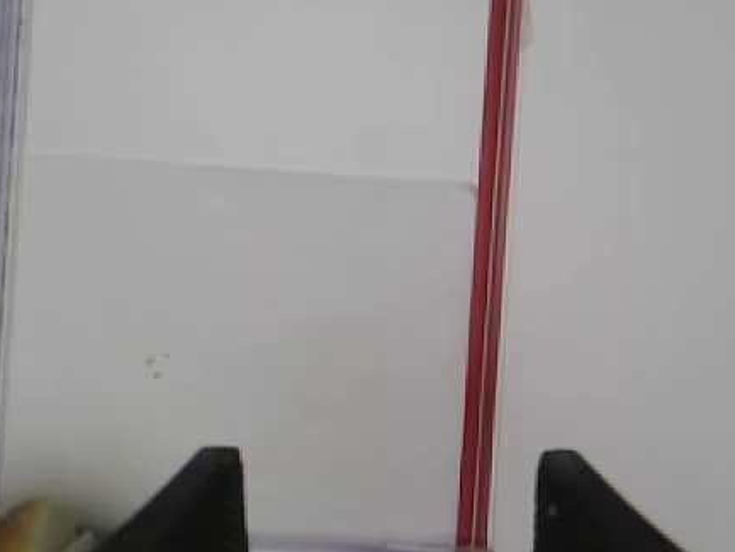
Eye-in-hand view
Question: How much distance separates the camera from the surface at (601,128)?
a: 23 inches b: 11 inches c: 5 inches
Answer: b

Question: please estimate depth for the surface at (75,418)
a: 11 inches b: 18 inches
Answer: a

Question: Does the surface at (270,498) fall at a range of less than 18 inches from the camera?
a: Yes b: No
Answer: a

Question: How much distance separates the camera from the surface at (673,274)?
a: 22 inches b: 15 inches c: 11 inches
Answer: c

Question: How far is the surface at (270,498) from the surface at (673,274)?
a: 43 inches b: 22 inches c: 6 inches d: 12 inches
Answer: c

